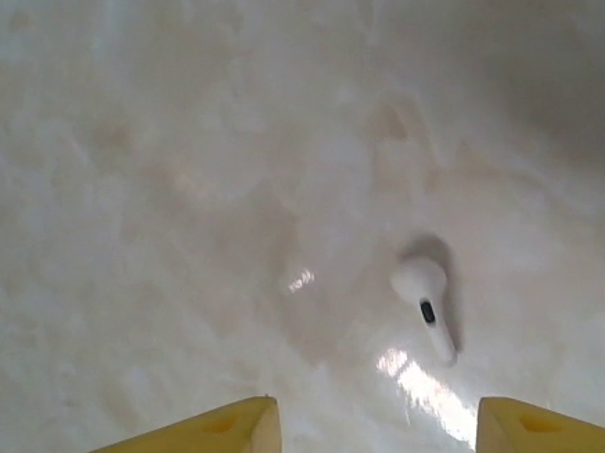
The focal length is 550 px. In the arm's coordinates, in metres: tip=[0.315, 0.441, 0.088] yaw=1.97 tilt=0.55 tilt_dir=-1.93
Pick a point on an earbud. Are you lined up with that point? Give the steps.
Earbud: at (417, 280)
Where the gripper would land: (479, 317)
Error right in the picture ~ -0.018 m
Error up in the picture ~ 0.011 m
Picture right, in the arm's axes = (cos(yaw), sin(yaw)) = (cos(1.97), sin(1.97)) = (-0.389, 0.921)
Picture up, in the arm's axes = (-sin(yaw), cos(yaw)) = (-0.921, -0.389)
Move = error right * picture right + error up * picture up = -0.018 * (-0.389, 0.921) + 0.011 * (-0.921, -0.389) = (-0.003, -0.021) m
Goal = tip + move = (0.315, 0.441) + (-0.003, -0.021) = (0.312, 0.420) m
Length of the move = sqrt((-0.003)**2 + (-0.021)**2) = 0.021 m
Lined up (within 0.02 m)? 0.021 >= 0.02, so no
